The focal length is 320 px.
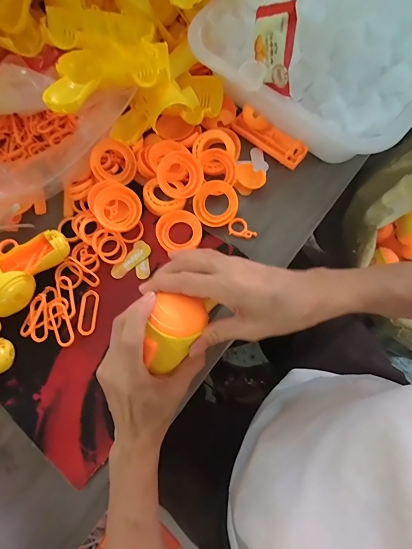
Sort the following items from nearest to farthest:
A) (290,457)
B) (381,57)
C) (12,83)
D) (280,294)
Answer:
(280,294) < (290,457) < (12,83) < (381,57)

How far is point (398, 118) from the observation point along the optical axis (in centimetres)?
37.4

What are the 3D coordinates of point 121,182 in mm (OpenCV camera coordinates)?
(-113, -124, 436)

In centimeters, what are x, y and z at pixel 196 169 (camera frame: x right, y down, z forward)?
(-1.3, -13.6, 41.9)

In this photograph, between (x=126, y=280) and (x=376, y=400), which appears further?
(x=126, y=280)

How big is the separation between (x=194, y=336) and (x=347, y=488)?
14.8 centimetres

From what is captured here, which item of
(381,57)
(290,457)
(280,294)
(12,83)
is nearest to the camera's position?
(280,294)

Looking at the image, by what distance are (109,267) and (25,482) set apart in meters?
0.251

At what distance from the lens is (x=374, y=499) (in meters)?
0.198

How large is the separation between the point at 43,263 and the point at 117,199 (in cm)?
12.0

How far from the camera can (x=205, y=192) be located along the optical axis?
426 millimetres

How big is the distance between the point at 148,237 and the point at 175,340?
194 mm

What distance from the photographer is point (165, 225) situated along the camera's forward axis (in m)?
0.422

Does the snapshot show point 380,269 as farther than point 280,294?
Yes

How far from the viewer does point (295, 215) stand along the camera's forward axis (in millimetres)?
430

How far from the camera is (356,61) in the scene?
0.388 metres

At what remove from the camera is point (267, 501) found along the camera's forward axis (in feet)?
0.858

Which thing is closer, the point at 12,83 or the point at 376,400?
the point at 376,400

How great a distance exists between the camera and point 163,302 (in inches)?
10.40

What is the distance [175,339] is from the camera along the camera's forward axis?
0.262 metres

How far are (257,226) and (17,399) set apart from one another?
1.169 feet

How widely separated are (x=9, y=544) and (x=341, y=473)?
35.4cm

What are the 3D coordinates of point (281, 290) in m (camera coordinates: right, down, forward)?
(0.060, 0.012, 0.257)
